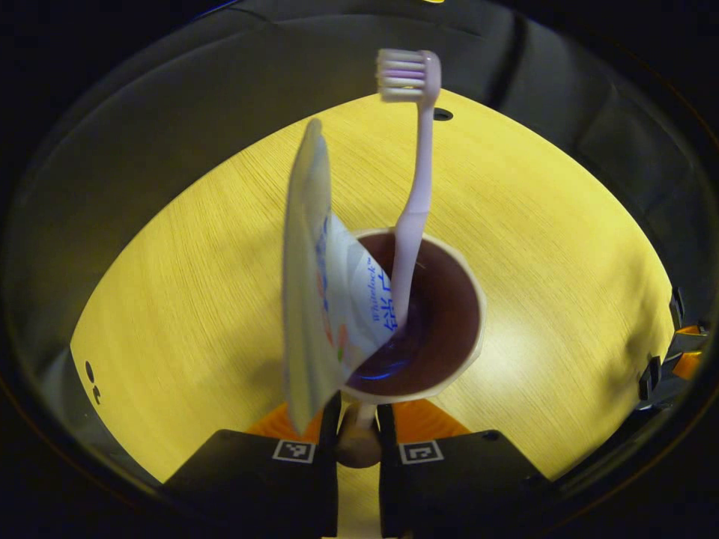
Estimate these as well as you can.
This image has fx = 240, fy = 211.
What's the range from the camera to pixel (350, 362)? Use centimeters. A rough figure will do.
9cm
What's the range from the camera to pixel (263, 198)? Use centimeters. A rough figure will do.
24cm
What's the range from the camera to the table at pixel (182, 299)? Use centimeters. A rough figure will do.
21cm
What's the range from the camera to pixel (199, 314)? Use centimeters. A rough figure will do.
20cm
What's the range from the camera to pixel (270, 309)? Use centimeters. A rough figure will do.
20cm
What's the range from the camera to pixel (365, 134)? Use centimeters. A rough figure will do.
27cm
